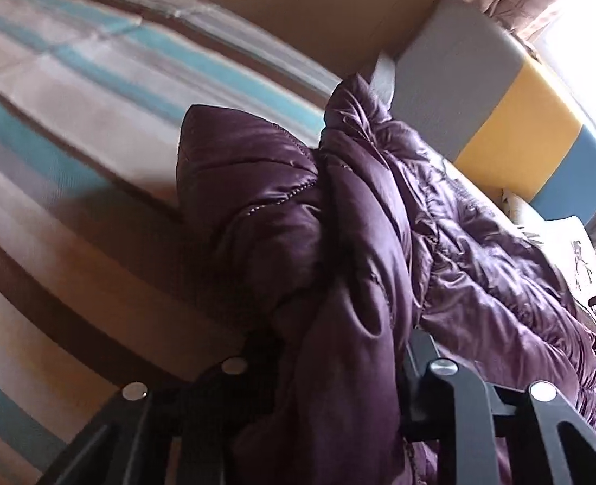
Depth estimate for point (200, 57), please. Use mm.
293 mm.
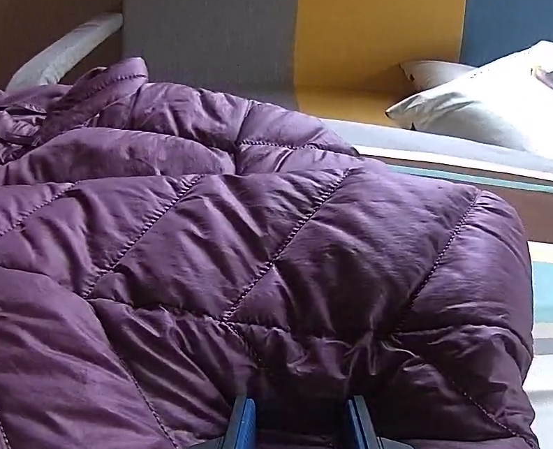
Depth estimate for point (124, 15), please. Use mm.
835 mm.
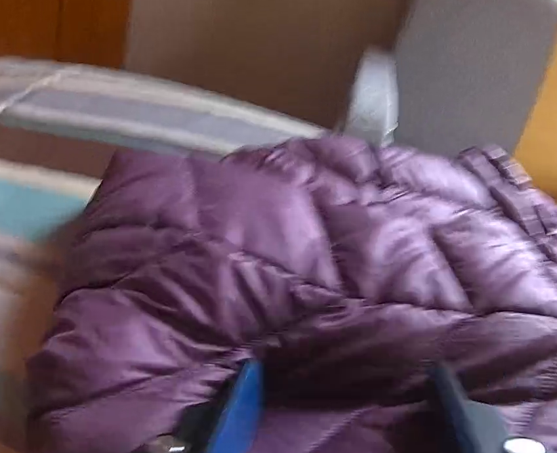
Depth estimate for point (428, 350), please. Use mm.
116 mm.
